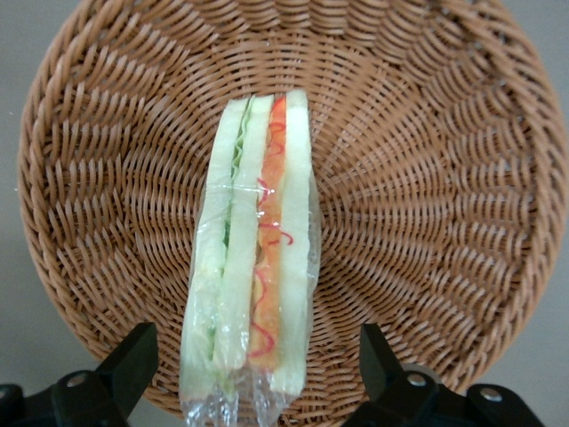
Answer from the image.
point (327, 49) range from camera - 20 cm.
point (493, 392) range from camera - 9 cm.
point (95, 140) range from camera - 20 cm.
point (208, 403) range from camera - 12 cm.
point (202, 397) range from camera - 12 cm.
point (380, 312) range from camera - 24 cm.
